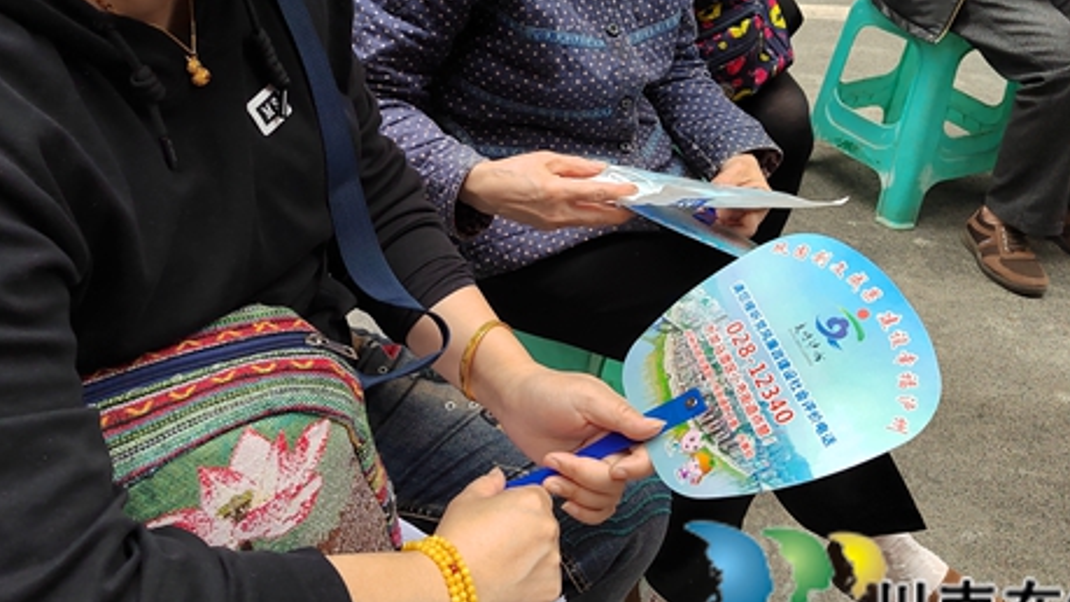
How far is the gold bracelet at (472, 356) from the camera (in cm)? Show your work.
Opposite edges: (497, 317), (464, 396)
True span ≈ 6.6 cm
Span in the image = sqrt((497 - 464)^2 + (396 - 317)^2) = 86 px
Focal length ≈ 990 px
Depth = focal length * true span / span in the image = 990 * 6.6 / 86 = 76.0 cm
